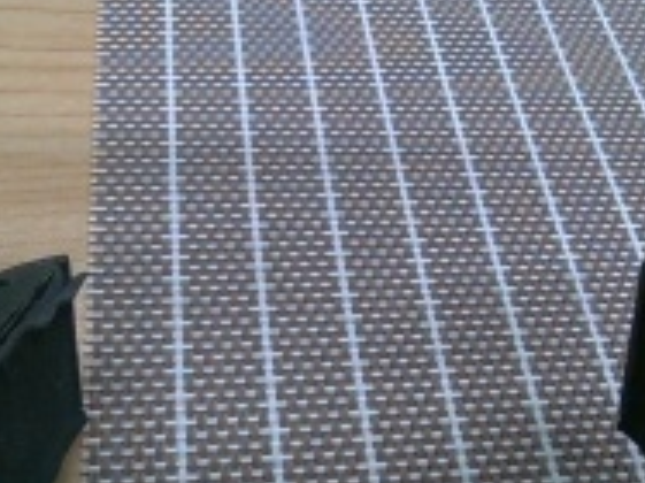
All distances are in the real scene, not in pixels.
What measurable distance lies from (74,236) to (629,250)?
0.297 ft

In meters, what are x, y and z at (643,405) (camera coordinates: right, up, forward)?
(0.038, -0.020, 0.090)

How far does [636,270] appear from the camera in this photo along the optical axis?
12.5 cm

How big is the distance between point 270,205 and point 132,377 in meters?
0.04

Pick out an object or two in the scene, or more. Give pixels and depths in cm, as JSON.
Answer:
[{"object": "mat", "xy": [453, 194], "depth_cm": 12.9}]

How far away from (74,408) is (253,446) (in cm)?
2.5

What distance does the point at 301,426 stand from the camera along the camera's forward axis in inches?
4.05

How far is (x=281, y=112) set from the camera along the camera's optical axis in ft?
0.44

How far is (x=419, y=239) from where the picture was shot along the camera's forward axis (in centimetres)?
12.3

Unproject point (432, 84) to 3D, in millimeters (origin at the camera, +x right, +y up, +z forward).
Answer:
(20, 29, 143)

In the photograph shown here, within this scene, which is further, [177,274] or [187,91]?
[187,91]

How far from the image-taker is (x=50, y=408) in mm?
78

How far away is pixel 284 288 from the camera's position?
115 millimetres

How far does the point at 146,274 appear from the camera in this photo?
4.44 inches

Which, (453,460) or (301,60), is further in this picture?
(301,60)

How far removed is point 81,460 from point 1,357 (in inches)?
1.33

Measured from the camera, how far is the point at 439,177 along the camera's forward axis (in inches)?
5.14

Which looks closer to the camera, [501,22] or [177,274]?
[177,274]
